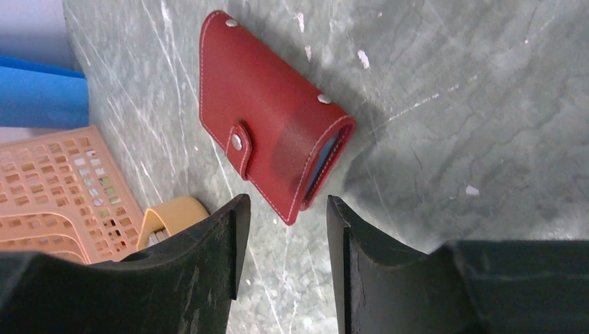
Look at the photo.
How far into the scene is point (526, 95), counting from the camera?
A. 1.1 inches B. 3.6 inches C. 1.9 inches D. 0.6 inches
B
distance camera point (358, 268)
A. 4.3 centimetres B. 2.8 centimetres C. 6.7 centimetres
C
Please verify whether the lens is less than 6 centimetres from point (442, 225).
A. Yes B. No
B
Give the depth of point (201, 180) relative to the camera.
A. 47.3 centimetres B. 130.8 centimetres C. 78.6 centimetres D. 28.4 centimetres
D
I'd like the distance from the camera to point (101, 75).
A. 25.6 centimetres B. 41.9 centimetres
B
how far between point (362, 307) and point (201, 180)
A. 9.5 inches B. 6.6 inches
A
